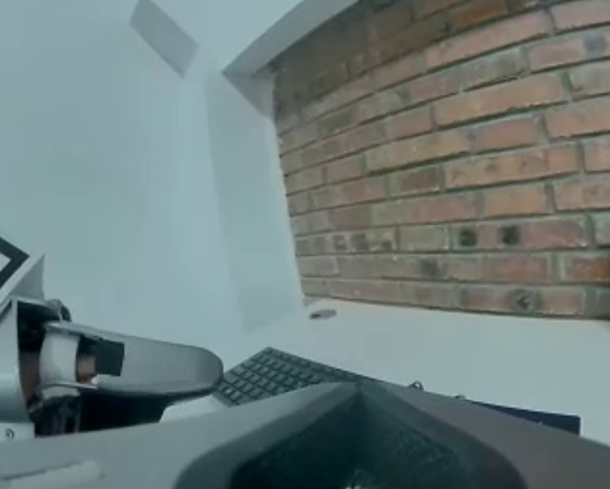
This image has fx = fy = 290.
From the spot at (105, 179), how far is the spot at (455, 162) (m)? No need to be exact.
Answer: 0.86 m
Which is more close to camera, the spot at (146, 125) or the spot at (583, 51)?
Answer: the spot at (583, 51)
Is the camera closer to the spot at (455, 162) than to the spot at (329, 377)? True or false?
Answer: false
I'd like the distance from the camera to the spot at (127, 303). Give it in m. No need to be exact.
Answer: 0.75 m
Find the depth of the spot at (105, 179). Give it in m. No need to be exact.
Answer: 0.74 m
